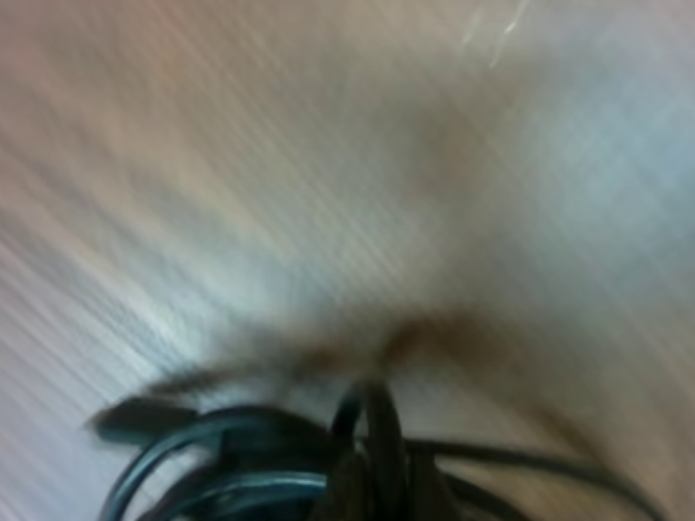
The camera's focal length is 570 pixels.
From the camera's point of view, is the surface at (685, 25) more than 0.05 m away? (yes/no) Yes
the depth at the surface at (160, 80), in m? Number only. 0.144
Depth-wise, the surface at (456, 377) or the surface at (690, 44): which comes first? surface at (690, 44)
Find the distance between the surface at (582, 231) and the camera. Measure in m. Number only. 0.129
